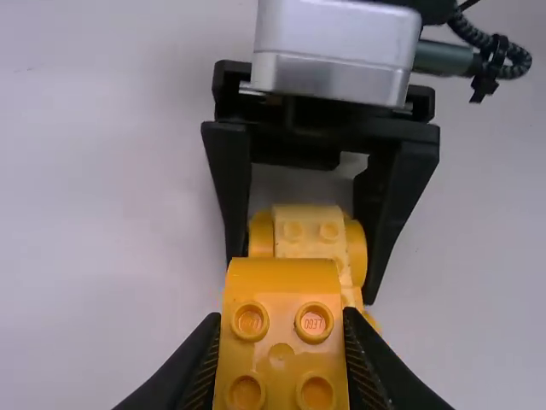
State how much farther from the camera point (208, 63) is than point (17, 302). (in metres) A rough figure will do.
0.10m.
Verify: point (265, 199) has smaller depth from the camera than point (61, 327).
Nope.
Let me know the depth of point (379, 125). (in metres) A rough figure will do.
0.14m.
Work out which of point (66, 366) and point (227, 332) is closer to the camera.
Point (227, 332).
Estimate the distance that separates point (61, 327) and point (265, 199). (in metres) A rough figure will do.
0.12m.
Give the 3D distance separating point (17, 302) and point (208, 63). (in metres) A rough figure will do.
0.20m.
